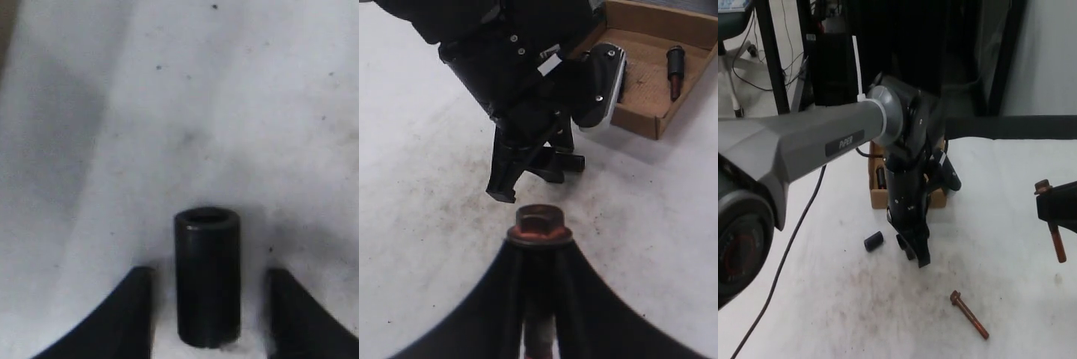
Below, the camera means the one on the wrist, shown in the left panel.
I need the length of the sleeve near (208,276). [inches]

1.5 inches

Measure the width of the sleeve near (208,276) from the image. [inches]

0.7 inches

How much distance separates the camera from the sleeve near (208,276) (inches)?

4.2 inches

